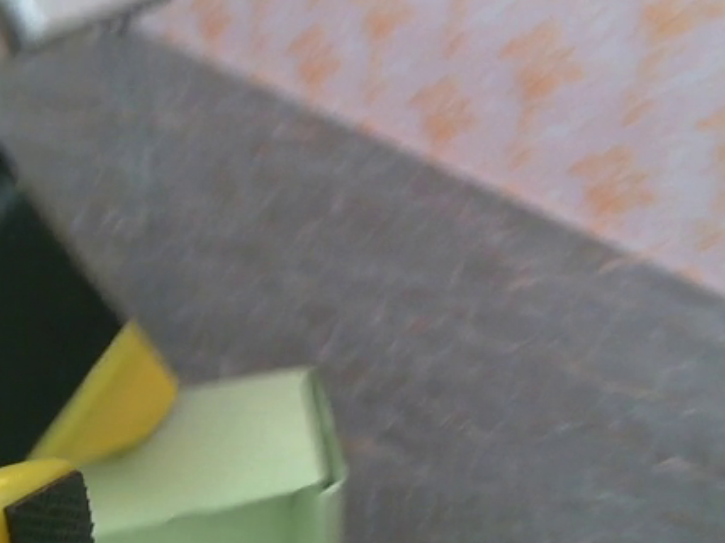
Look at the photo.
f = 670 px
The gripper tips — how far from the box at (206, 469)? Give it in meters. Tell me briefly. 0.088 m.
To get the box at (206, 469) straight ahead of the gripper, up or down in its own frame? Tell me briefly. Move the gripper down.
